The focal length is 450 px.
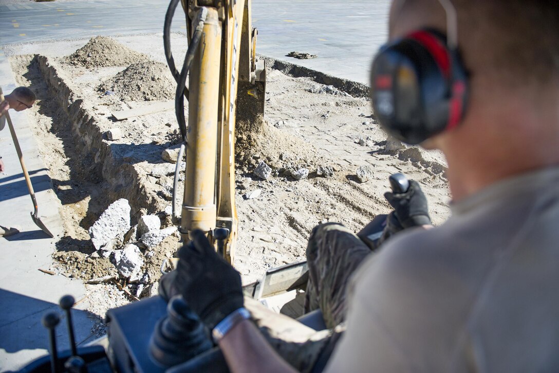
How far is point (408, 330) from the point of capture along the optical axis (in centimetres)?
77

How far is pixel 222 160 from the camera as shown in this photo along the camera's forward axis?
2672 mm

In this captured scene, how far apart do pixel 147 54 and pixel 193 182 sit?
10.4m

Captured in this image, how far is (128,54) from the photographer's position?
10773 millimetres

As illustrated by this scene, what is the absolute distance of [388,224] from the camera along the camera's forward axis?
2201 millimetres

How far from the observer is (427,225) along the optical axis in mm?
2186

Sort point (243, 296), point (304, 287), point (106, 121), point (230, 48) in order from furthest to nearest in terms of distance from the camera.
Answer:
point (106, 121) > point (304, 287) > point (230, 48) > point (243, 296)

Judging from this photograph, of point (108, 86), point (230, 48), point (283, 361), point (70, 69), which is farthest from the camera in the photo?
point (70, 69)

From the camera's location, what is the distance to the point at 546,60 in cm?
78

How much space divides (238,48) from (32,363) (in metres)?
2.07

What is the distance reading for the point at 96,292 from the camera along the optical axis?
3535mm

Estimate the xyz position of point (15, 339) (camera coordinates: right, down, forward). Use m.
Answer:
(-1.82, 1.06, 3.09)

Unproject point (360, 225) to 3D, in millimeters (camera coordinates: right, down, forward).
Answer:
(804, 383, 4449)

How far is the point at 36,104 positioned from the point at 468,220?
945 centimetres

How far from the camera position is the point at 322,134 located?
6.75 m

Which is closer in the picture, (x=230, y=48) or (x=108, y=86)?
(x=230, y=48)

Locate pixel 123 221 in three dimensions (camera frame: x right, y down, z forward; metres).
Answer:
(-1.48, 0.33, 4.22)

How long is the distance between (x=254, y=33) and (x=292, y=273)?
3202 mm

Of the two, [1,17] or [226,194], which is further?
[1,17]

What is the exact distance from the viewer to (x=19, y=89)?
12.8ft

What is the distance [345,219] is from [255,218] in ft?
3.02

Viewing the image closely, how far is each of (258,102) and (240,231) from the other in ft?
6.24

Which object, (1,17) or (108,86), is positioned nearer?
(108,86)
